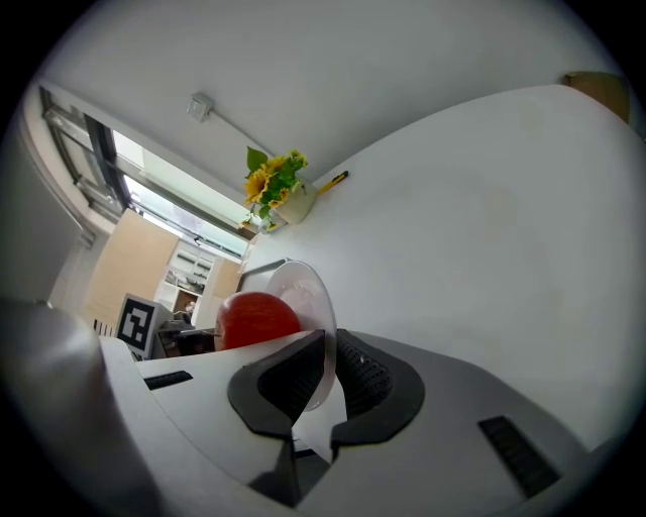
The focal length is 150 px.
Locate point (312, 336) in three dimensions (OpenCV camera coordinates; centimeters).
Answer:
(-1.1, 5.4, 9.6)

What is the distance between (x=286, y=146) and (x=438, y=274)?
585 millimetres

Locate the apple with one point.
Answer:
[257,318]

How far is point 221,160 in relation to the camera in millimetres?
505

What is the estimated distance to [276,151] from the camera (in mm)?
481

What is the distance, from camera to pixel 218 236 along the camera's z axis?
1.72m

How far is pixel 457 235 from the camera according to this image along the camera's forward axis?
0.13 metres

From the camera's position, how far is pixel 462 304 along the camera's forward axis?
0.11 m

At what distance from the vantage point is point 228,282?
1.38 meters

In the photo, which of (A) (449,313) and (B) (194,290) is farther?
(B) (194,290)

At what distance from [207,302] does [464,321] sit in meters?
1.70

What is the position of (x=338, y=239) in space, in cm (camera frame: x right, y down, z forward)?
(1.7, -3.0, 26.0)

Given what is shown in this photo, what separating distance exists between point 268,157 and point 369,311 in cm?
62.1

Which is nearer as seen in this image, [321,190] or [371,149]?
[371,149]

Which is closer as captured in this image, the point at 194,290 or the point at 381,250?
the point at 381,250

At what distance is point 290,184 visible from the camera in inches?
12.26

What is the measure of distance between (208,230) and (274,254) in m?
1.81

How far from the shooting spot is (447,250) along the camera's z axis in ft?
0.44
